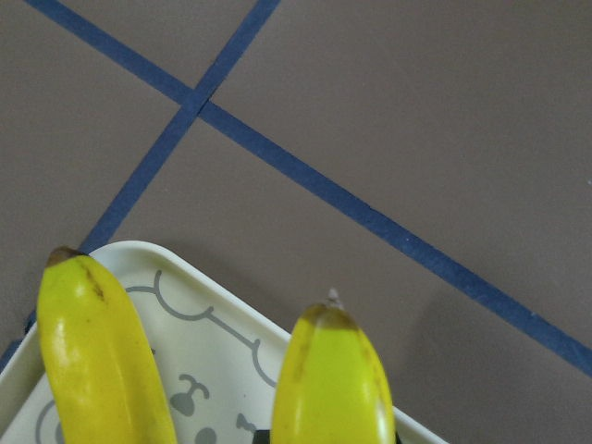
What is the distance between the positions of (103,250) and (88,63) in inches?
3.88

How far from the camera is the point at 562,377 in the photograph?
181 mm

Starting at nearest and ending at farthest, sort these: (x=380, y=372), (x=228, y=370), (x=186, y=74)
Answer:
(x=380, y=372) → (x=228, y=370) → (x=186, y=74)

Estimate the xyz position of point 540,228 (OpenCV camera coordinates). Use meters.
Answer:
(0.108, 0.002, 0.190)

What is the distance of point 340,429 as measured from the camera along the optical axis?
0.121 metres

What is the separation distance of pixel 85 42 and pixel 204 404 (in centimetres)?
18.8

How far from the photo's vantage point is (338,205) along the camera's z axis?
198 millimetres

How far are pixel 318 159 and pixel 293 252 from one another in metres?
0.045

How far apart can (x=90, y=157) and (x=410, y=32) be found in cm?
16.7

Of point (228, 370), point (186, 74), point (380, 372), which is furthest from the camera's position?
point (186, 74)

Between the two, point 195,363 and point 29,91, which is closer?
point 195,363

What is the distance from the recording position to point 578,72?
0.649 ft

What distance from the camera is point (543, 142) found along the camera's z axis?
0.639ft

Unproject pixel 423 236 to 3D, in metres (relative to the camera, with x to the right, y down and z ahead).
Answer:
(0.057, 0.005, 0.193)

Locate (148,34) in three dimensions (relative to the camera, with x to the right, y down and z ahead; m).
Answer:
(-0.075, -0.096, 0.217)

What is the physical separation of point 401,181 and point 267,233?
66 millimetres

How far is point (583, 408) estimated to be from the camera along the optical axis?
0.179 m

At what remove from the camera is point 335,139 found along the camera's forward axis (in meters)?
0.203

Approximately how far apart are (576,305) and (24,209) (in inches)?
10.17

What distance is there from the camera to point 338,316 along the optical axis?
13.3cm

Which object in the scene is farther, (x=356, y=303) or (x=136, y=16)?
(x=136, y=16)

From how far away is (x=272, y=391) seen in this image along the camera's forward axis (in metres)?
0.187
